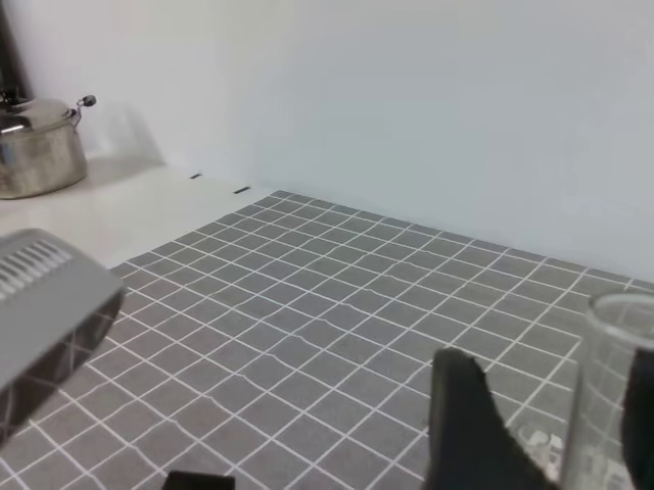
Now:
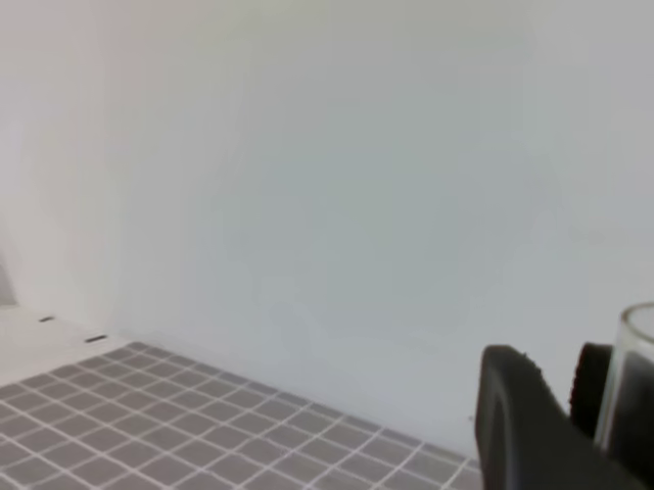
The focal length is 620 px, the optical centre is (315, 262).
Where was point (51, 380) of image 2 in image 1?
[221, 227]
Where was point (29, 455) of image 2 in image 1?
[225, 284]
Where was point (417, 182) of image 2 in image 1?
[543, 18]
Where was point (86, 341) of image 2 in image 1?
[235, 192]
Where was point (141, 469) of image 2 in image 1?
[313, 289]
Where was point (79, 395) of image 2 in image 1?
[247, 238]
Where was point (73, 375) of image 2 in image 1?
[236, 222]
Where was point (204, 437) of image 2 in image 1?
[358, 264]
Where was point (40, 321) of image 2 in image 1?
[191, 177]
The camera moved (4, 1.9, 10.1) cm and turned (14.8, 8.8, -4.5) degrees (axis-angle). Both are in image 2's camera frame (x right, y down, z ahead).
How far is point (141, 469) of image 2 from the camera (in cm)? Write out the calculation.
Same point in image 1: (313, 289)
Lens distortion: small
Without the rotation = (313, 289) rotated by (-14.8, -8.8, 4.5) degrees = (205, 452)
Shift in x = 205 - 141 = 64 px
Pixels from centre = 205 - 315 = -110 px
Depth = (focal length · move right - pixels from centre · move ahead) / shift = (620 · 4 - (-110) · 10.1) / 64 = (2480 - (-1111)) / 64 = 3591 / 64 = 56.1 cm
